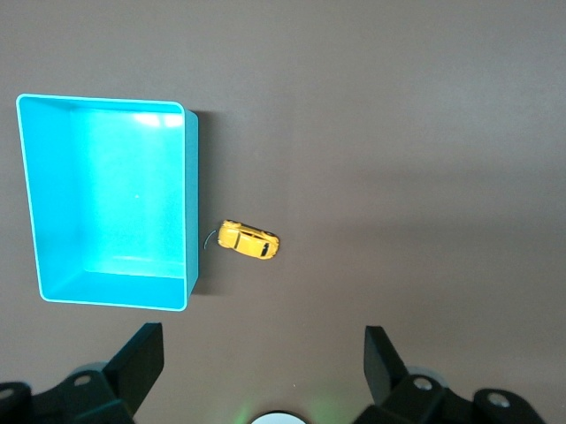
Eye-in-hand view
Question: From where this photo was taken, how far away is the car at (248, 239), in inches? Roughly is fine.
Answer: 23in.

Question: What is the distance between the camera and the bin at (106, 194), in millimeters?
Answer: 611mm.

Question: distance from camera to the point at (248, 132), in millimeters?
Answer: 577mm.

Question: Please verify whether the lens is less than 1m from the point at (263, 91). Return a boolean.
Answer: True

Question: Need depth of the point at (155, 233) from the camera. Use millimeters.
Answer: 625mm.

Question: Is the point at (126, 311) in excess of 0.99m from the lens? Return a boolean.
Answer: False

